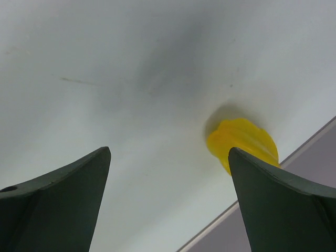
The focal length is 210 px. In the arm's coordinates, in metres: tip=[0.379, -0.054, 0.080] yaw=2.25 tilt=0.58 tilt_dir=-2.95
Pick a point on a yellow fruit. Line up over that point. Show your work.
Yellow fruit: at (241, 140)
Spot straight below the gripper: (146, 116)
Error right in the image ≈ 0.104 m
Error up in the image ≈ -0.034 m
Image right, in the arm's axes = (cos(yaw), sin(yaw)) = (cos(2.25), sin(2.25)) = (-0.628, 0.778)
Image up, in the arm's axes = (-sin(yaw), cos(yaw)) = (-0.778, -0.628)
Move = error right × image right + error up × image up = 0.104 × (-0.628, 0.778) + (-0.034) × (-0.778, -0.628) = (-0.039, 0.102) m
New position = tip + move = (0.379, -0.054) + (-0.039, 0.102) = (0.340, 0.048) m
Distance to move = √((-0.039)² + 0.102²) = 0.109 m
Already lined up (within 0.02 m)? 0.109 ≥ 0.02, so no
